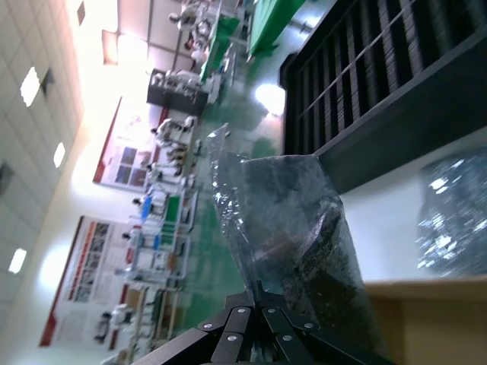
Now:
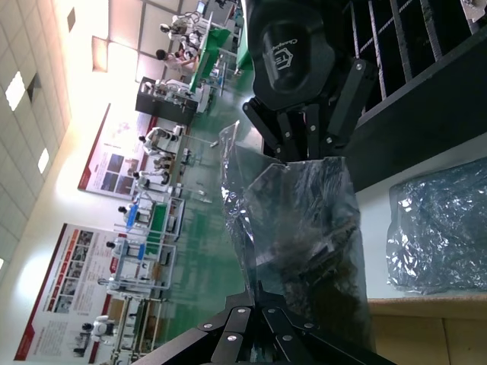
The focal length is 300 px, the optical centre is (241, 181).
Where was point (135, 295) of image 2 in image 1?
[152, 285]
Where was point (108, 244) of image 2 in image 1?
[124, 236]
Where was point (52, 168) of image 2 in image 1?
[67, 162]
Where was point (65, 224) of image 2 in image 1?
[82, 217]
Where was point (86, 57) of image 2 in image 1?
[97, 51]
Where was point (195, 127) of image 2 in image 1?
[207, 118]
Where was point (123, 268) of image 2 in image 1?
[139, 259]
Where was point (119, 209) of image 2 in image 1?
[134, 201]
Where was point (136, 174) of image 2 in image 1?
[149, 166]
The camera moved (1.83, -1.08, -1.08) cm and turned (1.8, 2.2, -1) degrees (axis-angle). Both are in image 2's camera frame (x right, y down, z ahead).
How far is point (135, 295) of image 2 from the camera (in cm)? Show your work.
In image 1: (152, 285)
Lens distortion: small
With the camera's turn undone = (152, 285) rotated by (-1.8, -2.2, 1) degrees = (136, 295)
Shift in x = 136 - 135 = 1 px, too small to triangulate
Depth ~ 609.6 cm
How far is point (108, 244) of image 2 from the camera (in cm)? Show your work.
In image 1: (124, 236)
Lens distortion: small
With the camera's turn undone = (124, 236) rotated by (-1.8, -2.2, 1) degrees = (109, 245)
Shift in x = 109 - 108 = 1 px, too small to triangulate
Depth ~ 678.3 cm
